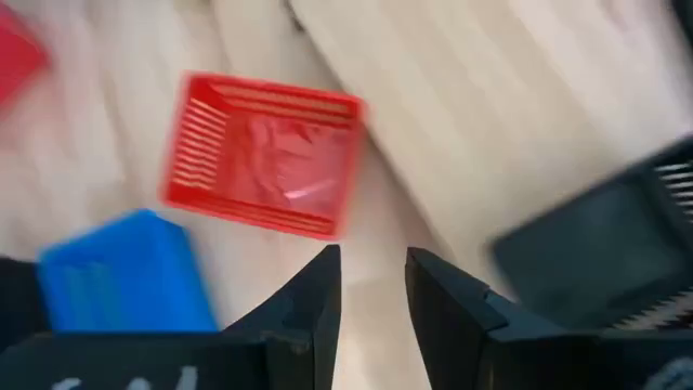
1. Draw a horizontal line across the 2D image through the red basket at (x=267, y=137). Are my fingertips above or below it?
below
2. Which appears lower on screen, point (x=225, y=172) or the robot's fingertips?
the robot's fingertips
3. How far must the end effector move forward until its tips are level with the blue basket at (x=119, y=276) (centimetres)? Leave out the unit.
20.6
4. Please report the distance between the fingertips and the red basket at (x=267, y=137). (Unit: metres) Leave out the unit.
0.259
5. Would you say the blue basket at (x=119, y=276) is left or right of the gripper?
left
